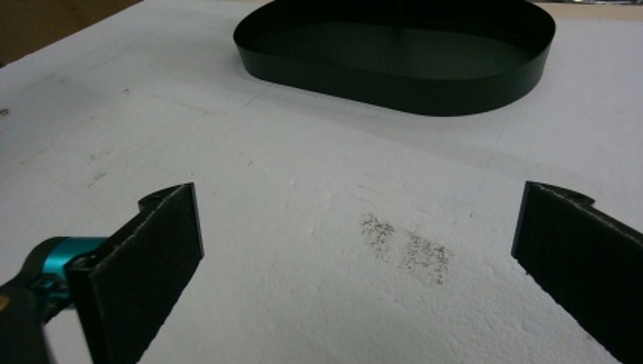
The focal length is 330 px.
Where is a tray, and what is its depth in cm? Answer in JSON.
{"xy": [425, 94], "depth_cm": 23.1}
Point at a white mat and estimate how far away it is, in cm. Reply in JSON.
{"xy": [326, 228], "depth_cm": 18.8}
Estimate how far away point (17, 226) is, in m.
0.24
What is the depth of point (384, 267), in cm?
16.6
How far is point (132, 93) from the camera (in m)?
0.36
